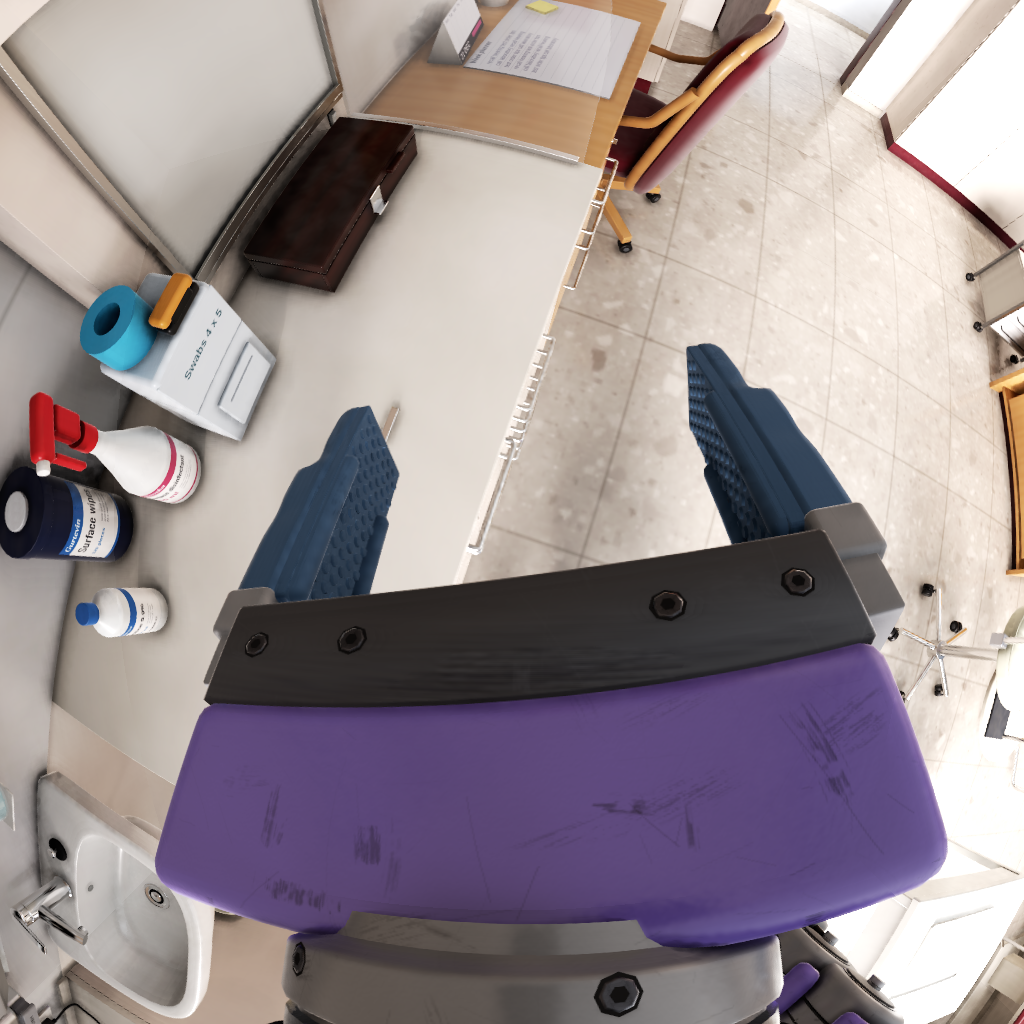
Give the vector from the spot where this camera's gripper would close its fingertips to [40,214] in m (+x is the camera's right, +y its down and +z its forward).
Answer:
(-0.480, -0.269, 0.135)

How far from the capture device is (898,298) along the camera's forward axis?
1.824 m

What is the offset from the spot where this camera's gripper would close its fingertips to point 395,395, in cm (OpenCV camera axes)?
(-17.0, -13.4, 53.9)

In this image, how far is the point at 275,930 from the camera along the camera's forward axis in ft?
3.524

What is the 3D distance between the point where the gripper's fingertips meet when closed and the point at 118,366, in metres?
0.537

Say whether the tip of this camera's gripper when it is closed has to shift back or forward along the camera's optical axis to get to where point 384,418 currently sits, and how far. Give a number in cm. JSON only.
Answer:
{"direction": "forward", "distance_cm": 53.4}

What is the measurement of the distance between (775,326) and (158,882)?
2.542m

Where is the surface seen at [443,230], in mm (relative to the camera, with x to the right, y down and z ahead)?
(-111, -456, 730)

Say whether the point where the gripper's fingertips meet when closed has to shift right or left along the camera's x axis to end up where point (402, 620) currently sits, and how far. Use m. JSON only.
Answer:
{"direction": "left", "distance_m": 0.021}

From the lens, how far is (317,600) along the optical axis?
0.248ft

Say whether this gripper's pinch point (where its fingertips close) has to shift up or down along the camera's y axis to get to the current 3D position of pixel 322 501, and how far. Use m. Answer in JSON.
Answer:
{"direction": "down", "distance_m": 0.028}

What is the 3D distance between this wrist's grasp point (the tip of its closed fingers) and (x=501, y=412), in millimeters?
555

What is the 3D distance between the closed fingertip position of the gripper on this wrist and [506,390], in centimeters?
56.7

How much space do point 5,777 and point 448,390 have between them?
100.7 centimetres

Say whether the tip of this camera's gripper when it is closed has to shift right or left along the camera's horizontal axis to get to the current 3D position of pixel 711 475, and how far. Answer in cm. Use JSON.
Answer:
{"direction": "right", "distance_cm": 4.6}

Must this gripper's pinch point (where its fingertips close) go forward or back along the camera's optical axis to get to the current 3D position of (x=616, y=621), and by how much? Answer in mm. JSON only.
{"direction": "back", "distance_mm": 90}

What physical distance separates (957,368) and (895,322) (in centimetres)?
48.6

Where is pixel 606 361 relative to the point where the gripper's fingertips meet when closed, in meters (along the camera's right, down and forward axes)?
(0.318, -0.485, 1.515)

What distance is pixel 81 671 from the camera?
1.977 feet

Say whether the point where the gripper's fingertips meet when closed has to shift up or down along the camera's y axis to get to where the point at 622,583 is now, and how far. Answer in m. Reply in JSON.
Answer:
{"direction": "down", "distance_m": 0.040}
